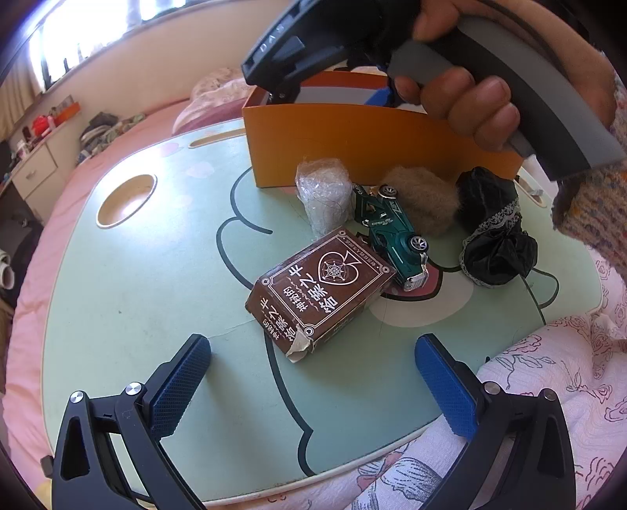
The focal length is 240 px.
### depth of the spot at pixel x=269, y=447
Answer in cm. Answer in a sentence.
It's 8.4 cm away.

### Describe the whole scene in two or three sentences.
A gripper with blue pads reaches over a pale green table holding several small items, including a little box, a toy car, a crumpled clear plastic wrapping and a black bundle, with an orange box behind them. A hand at the upper right holds a dark grey device. The table seems to stand on a bed with pink bedding, and a window and a white cabinet are visible in the background.

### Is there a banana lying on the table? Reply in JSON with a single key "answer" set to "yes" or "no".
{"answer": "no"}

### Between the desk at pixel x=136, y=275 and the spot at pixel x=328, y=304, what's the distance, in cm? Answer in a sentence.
It comes to 13.0 cm.

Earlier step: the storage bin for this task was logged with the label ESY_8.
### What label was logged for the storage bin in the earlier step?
The storage bin was logged with the label ESY_8.

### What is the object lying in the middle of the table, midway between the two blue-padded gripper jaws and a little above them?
A small brown box

